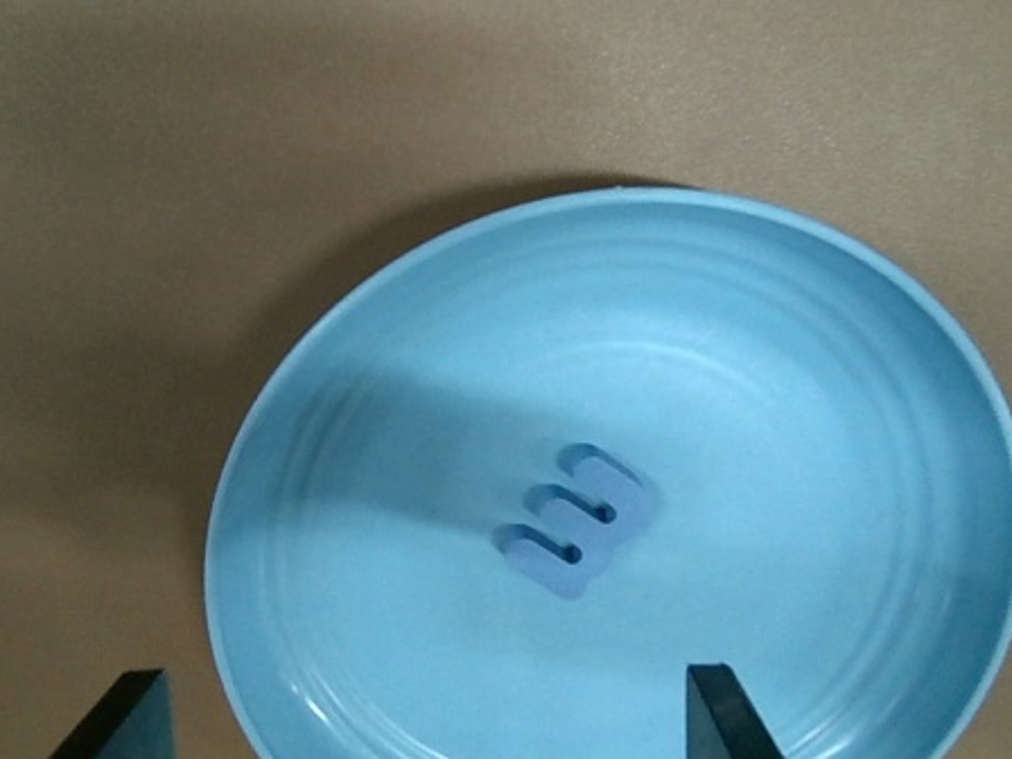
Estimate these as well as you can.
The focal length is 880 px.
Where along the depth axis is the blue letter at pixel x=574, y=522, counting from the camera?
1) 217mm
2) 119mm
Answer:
1
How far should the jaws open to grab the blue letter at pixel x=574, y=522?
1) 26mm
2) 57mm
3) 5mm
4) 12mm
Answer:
1
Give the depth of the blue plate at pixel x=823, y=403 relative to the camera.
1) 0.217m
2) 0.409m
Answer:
1
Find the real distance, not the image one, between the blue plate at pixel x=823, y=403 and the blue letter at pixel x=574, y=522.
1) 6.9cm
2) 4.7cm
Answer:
1
